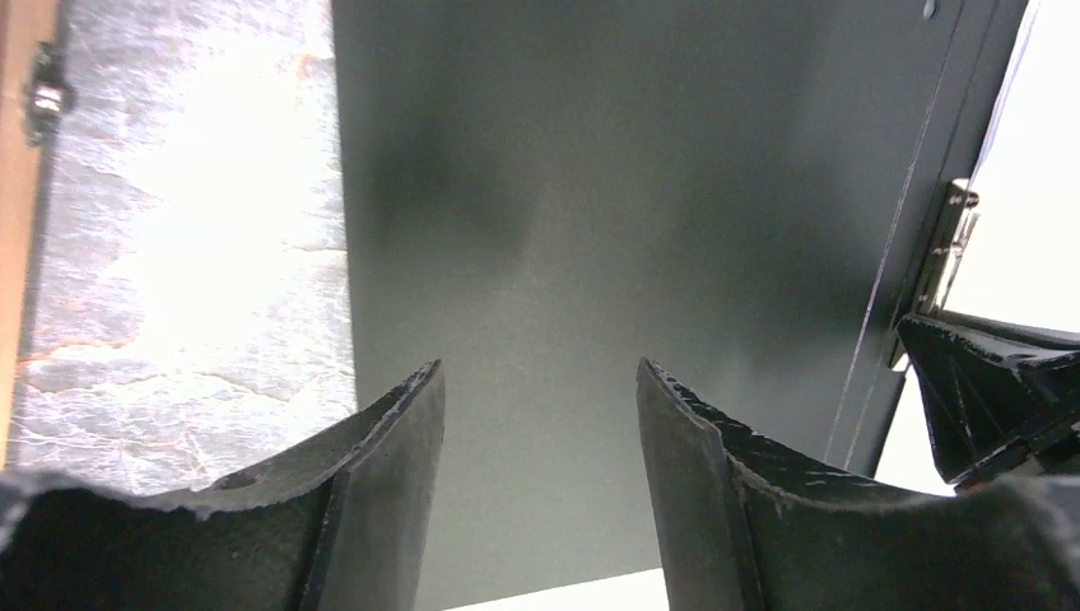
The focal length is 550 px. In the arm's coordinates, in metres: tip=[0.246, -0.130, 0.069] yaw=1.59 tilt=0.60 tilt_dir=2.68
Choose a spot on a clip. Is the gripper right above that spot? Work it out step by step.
Clip: pixel (948, 242)
Going straight down, the gripper lands at: (492, 300)
Offset right in the picture ≈ 0.222 m
Offset up in the picture ≈ 0.008 m
Picture right, in the arm's axes = (cos(yaw), sin(yaw)) = (cos(1.59), sin(1.59)) = (-0.019, 1.000)
Picture up, in the arm's axes = (-sin(yaw), cos(yaw)) = (-1.000, -0.019)
Move = offset right × picture right + offset up × picture up = 0.222 × (-0.019, 1.000) + 0.008 × (-1.000, -0.019) = (-0.012, 0.222) m
Goal = tip + move = (0.246, -0.130) + (-0.012, 0.222) = (0.234, 0.092) m
Length of the move = √((-0.012)² + 0.222²) = 0.222 m
Lined up (within 0.02 m)? 0.222 ≥ 0.02, so no
